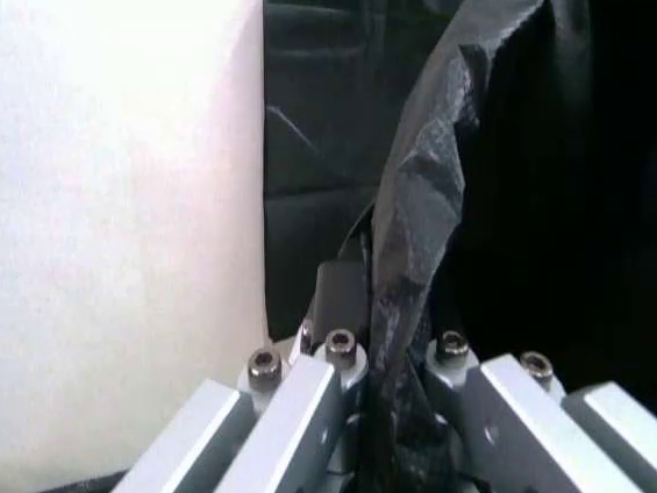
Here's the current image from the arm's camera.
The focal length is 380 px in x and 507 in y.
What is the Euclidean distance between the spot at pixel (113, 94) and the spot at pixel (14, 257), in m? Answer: About 0.132 metres.
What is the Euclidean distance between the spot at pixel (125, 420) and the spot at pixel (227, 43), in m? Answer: About 0.324 metres.
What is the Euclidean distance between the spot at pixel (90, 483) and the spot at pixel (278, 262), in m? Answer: About 0.302 metres.
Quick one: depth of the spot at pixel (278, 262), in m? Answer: About 0.368 metres.
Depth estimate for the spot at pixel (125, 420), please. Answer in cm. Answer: About 41.9 centimetres.
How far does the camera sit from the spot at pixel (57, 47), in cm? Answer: About 26.7 centimetres.
